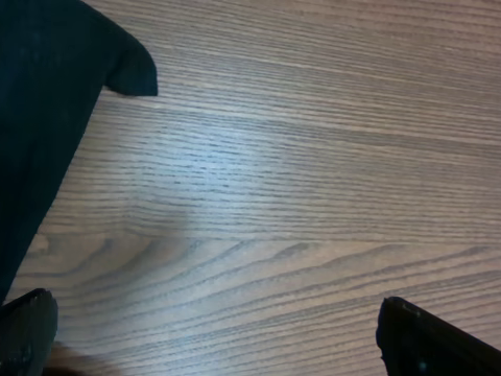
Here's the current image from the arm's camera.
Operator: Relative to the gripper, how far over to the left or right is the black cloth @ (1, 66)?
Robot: 125 mm to the left
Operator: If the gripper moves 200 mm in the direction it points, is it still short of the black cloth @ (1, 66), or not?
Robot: no
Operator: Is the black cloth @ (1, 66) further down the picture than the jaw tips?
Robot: no
